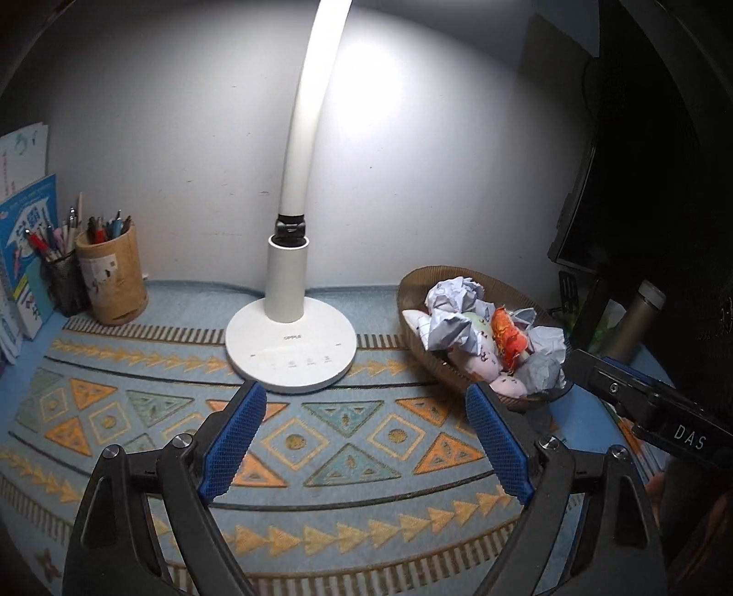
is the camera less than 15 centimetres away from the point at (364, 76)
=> Nope.
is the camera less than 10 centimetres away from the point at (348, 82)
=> Nope.
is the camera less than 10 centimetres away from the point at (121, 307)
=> Nope.
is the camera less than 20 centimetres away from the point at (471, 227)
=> Nope.
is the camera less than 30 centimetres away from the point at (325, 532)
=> Yep.
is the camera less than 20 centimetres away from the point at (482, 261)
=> Nope.
